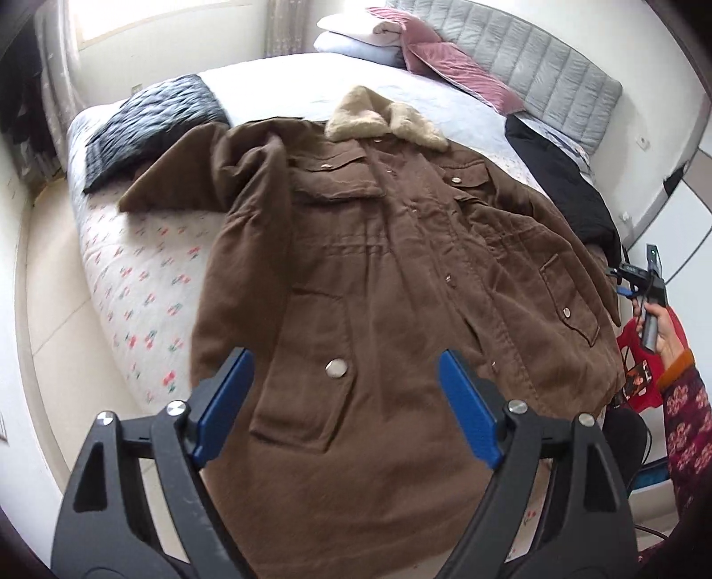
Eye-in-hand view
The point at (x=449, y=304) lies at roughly 25.3 cm from the camera.
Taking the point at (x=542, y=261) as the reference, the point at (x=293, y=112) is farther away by 23.2 cm.
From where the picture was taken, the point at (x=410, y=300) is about 24.8 cm away.
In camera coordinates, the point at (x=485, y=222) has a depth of 33.3 cm.
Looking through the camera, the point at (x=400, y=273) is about 26.3 cm away.
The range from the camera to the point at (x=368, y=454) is 15.4 cm.
